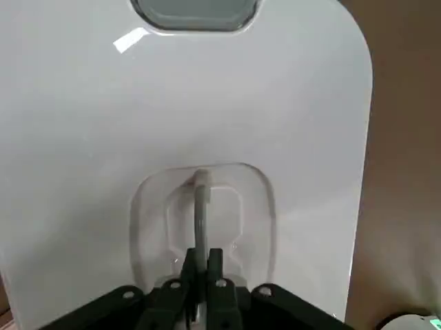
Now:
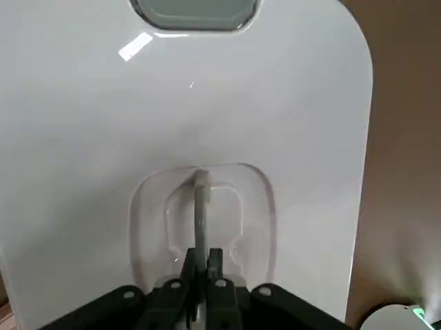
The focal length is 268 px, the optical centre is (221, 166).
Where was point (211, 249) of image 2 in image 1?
on the gripper
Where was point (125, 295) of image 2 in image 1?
on the gripper
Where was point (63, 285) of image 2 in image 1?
[99, 270]
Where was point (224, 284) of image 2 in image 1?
on the gripper
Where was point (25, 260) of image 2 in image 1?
[65, 243]
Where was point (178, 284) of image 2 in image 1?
on the gripper
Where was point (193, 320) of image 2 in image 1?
on the gripper
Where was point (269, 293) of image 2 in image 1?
on the gripper
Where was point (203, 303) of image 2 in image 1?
on the gripper
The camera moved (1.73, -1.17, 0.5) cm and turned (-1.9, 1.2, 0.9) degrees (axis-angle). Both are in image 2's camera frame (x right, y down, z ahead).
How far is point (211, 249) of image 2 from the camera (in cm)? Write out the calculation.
Same point in image 1: it moves with the camera, so can't triangulate
Depth ≈ 14.7 cm
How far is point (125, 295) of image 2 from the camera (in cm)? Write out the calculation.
Same point in image 1: it moves with the camera, so can't triangulate
Depth ≈ 10.2 cm
